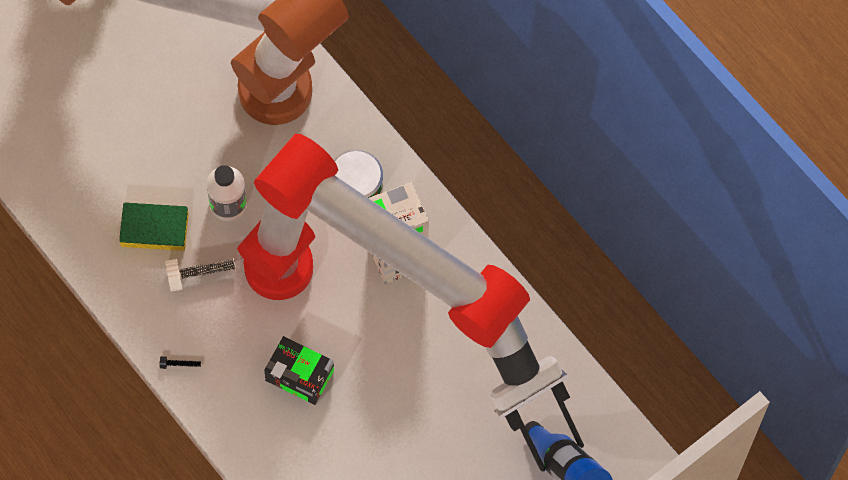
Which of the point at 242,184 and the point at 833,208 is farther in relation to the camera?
the point at 242,184

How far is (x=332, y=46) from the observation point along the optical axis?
509.5 centimetres

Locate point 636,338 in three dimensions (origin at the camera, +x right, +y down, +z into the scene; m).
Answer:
(0.377, 0.175, 4.893)

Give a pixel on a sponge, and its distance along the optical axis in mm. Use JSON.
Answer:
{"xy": [154, 226], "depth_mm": 4273}

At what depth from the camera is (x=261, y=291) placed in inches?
166.80

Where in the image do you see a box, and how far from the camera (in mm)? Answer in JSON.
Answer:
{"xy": [299, 370], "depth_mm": 4165}

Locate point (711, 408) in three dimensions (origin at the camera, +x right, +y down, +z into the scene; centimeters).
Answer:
(50.6, 29.6, 484.7)

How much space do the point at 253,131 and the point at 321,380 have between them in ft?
1.48

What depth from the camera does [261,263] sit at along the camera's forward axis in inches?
163.28

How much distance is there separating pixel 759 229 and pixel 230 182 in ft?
2.67

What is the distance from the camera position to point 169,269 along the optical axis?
13.864 feet

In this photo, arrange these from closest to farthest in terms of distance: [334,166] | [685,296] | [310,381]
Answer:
[334,166] < [310,381] < [685,296]

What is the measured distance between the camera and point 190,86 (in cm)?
439.0

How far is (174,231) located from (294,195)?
50.9cm

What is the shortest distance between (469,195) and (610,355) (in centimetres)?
39.3

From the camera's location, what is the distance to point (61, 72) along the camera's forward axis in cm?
439.6

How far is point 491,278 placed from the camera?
3931 millimetres

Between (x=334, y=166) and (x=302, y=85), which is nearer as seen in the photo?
(x=334, y=166)

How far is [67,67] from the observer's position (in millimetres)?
4399
